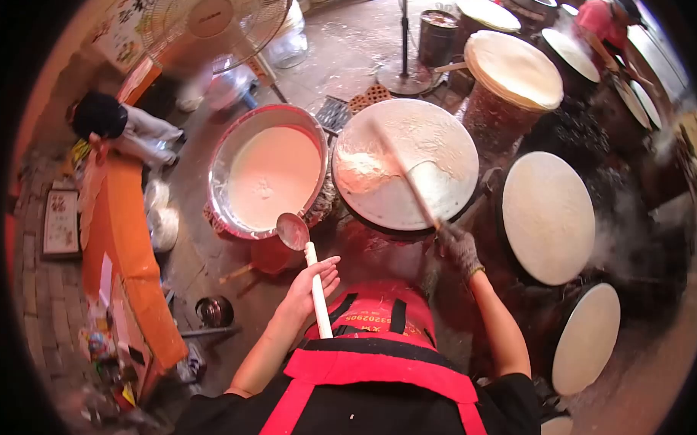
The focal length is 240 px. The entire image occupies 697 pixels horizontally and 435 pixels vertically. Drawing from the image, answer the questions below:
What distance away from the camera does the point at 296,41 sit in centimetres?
160.1

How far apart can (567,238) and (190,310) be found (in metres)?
2.245

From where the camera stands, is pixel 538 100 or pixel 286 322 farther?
pixel 538 100

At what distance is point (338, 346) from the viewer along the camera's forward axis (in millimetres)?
266

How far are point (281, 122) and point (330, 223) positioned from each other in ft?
2.340

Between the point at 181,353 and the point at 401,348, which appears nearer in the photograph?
the point at 401,348

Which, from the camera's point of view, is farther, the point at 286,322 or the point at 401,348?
the point at 286,322

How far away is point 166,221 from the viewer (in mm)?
1485

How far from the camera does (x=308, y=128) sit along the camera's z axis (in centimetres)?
80.1

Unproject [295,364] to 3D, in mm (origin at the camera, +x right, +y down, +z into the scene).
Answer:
(-63, 168, 225)

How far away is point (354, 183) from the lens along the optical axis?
22.37 inches

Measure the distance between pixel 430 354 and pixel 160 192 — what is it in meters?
2.225

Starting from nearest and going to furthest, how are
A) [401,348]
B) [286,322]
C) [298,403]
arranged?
[298,403] < [401,348] < [286,322]

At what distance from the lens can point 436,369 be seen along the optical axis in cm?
22.5

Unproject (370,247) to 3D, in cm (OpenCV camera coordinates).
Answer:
(12.5, 17.4, 134.7)

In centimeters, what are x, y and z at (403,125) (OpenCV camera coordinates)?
(14.3, -24.9, 58.3)

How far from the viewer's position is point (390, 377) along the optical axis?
202 mm

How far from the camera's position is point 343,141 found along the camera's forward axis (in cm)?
60.9

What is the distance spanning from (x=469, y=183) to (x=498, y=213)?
0.368 feet

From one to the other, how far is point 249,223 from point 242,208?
0.284 feet

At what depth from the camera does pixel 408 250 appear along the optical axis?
1.306 meters

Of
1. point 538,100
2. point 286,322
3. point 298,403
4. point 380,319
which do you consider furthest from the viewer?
point 538,100

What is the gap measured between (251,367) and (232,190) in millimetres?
794
